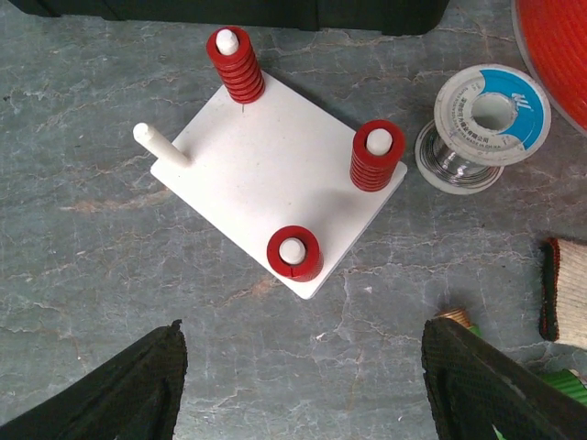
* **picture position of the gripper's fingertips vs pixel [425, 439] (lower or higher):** higher
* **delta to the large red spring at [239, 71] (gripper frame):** left: 39 mm, up: 53 mm and forward: 187 mm
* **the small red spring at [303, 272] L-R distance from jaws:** right: 4 mm
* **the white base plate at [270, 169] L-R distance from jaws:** left: 20 mm
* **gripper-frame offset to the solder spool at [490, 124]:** right: 114 mm, up: 28 mm and forward: 143 mm
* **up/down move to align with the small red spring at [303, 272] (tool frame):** down: 44 mm
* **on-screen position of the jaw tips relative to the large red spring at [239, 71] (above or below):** below
